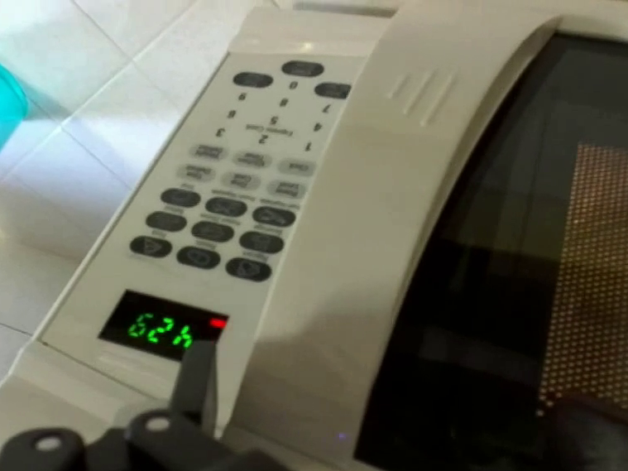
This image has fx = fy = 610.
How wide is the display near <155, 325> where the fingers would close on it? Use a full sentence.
In reality, the display near <155, 325> is 1.8 centimetres wide.

